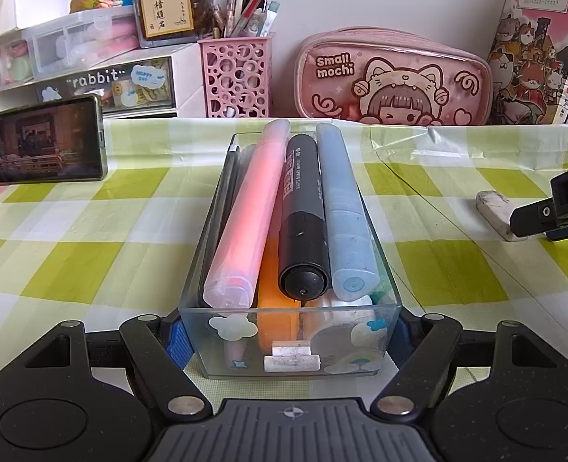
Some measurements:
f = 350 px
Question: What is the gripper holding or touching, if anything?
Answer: Its black fingers are on either side of a clear container with markers in it.

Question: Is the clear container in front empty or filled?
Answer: Filled with markers

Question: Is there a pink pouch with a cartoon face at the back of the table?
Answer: Yes, there is

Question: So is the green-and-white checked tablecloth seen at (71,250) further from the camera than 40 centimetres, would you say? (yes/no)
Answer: no

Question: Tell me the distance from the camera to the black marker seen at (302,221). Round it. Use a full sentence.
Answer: The camera depth at the black marker seen at (302,221) is 13 centimetres.

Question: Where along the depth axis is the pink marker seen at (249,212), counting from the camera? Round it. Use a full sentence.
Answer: From where the picture was taken, the pink marker seen at (249,212) is about 14 centimetres away.

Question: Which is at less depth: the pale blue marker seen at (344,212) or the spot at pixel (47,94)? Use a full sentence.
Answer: In this photo, of the pale blue marker seen at (344,212) and the spot at pixel (47,94), the one closer to the camera is the pale blue marker seen at (344,212).

